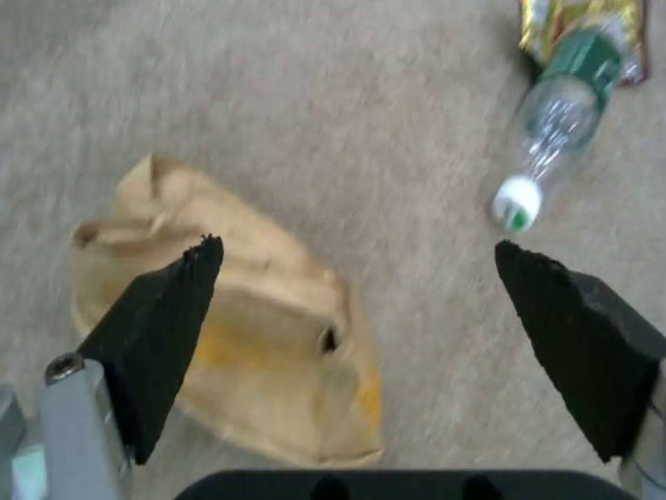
Prompt: Does the photo show a small bottle?
Response: yep

Prompt: How far would I have to move to get from the point at (442, 291) to the point at (425, 405) in a straight line in cm?
Response: 6.6 cm

Prompt: The paper bag located at (277, 347) is how far from the camera in cm?
Response: 17.6 cm

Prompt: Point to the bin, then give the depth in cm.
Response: not in view

